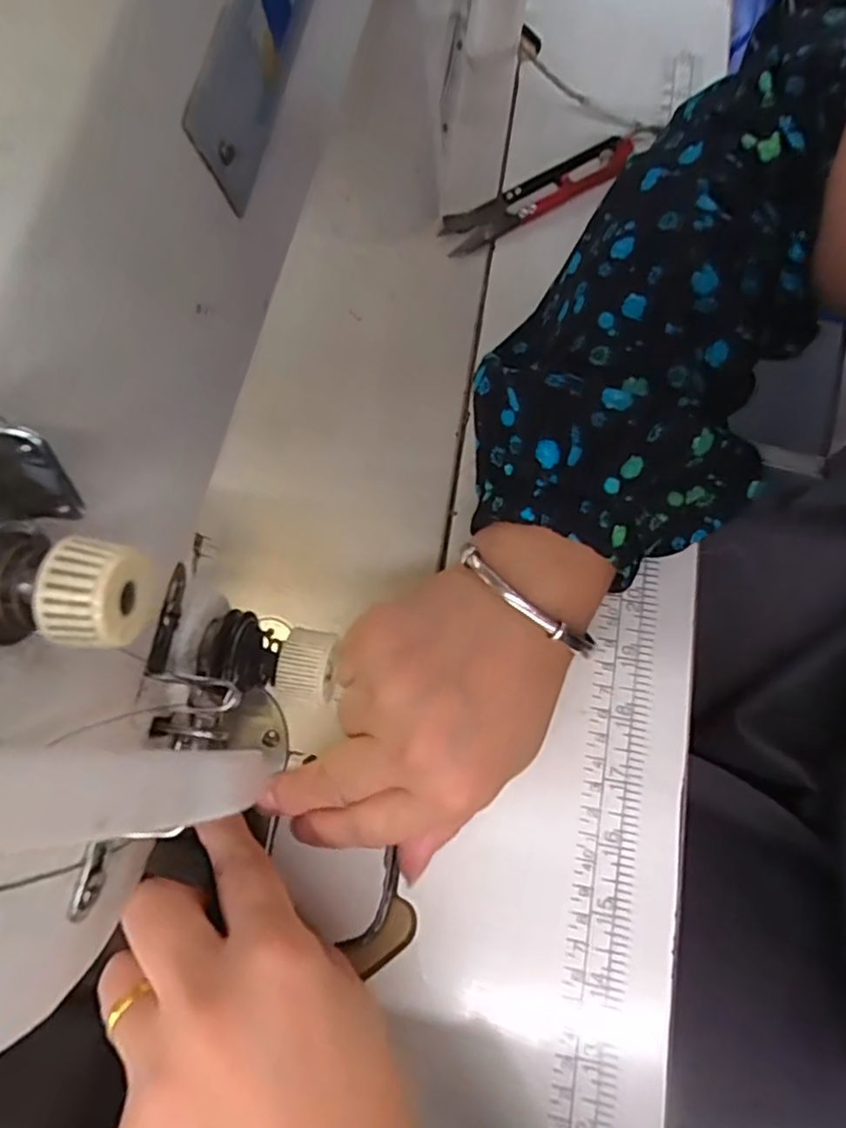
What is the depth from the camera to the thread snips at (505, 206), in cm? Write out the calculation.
Edge pixels: (440, 237), (635, 143)
Actual span across the view ≈ 11.1 cm
Apparent span = sqrt((635 - 440)^2 + (237 - 143)^2) = 216 px
Focal length ≈ 670 px
Distance from the camera = focal length * actual span / apparent span = 670 * 11.1 / 216 = 34.4 cm
